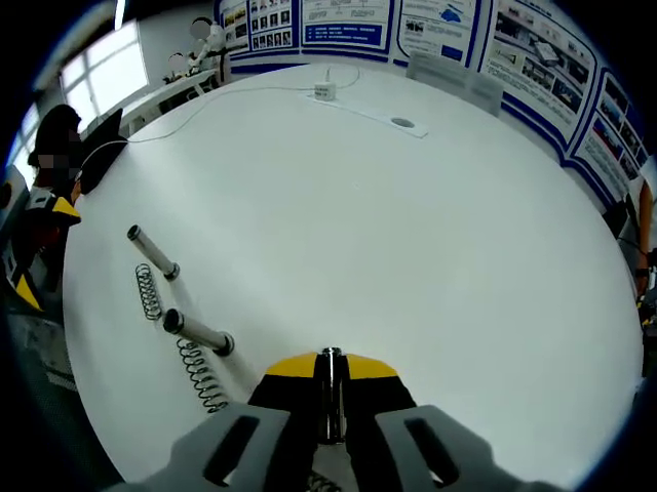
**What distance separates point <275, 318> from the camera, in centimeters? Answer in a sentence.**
Point <275, 318> appears at a camera distance of 13.4 cm.

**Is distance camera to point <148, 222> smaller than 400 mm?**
Yes

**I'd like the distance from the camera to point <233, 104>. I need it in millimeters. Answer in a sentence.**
The depth of point <233, 104> is 377 mm.

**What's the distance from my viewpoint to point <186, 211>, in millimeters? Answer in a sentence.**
Point <186, 211> lies at roughly 186 mm from the camera.

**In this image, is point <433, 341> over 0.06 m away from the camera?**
Yes

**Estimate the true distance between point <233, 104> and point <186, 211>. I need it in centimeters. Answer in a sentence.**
Between point <233, 104> and point <186, 211>, the distance is 36.7 cm.

